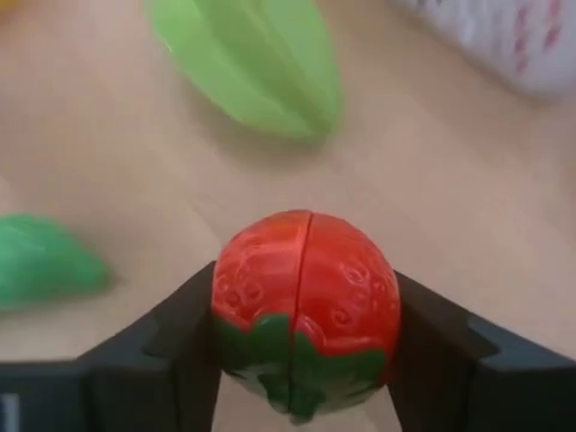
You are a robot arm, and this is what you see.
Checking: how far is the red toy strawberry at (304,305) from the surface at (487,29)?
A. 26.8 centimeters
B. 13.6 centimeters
B
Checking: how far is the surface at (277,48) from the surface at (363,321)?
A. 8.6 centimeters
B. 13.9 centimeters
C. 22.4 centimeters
A
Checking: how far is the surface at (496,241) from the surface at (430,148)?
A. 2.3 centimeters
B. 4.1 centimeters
B
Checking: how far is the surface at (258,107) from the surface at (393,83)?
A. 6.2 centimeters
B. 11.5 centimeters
A
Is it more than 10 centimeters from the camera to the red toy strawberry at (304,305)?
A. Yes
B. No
B
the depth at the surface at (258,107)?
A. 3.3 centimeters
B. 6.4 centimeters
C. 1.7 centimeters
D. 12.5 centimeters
D
